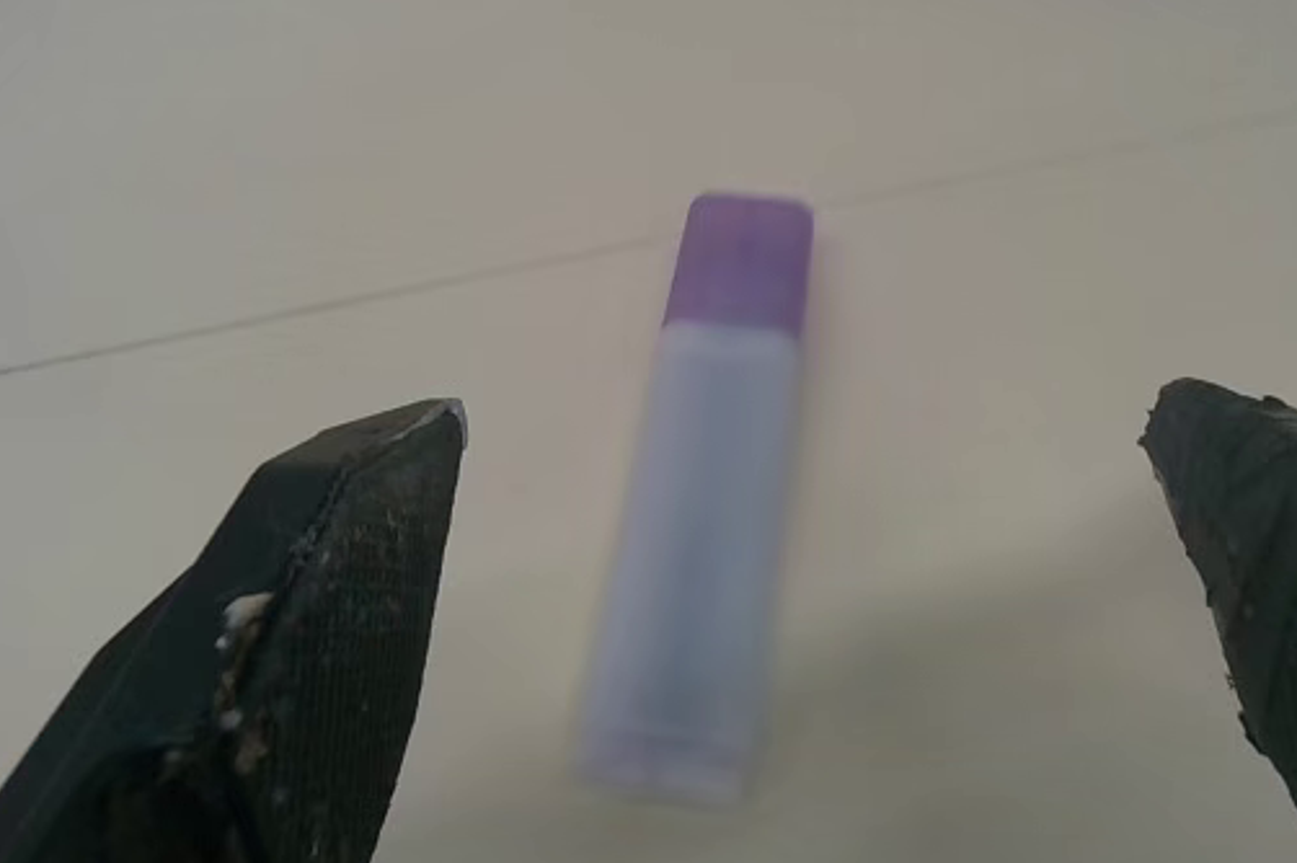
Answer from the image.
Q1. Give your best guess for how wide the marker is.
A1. Roughly 29 millimeters.

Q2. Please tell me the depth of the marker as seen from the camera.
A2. Roughly 185 millimeters.

